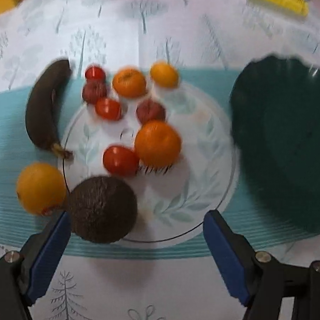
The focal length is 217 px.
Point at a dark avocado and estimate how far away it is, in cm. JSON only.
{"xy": [102, 208], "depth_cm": 15.8}
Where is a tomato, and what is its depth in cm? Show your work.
Position in the image: (120, 160)
Edges: (102, 160), (138, 162)
Apparent span = √((138 - 102)² + (162 - 160)²) = 36 px
True span ≈ 3.5 cm
Depth = focal length × true span / apparent span = 217 × 3.5 / 36 = 21.1 cm
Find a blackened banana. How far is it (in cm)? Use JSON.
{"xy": [45, 104], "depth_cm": 24.2}
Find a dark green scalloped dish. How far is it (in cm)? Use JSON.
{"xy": [299, 142], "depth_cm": 20.8}
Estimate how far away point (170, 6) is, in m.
0.33
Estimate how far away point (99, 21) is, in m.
0.33
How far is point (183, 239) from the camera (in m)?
0.20
